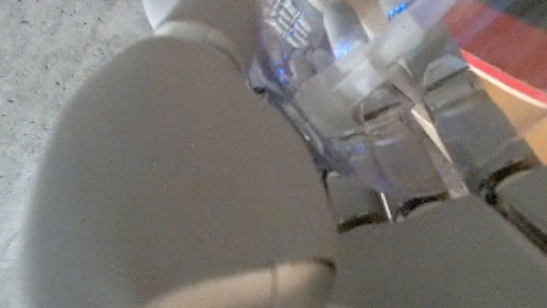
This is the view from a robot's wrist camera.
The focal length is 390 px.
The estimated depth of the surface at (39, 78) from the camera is 82 centimeters.
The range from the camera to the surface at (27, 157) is 92 centimeters.
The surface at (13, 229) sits 101 centimeters from the camera.
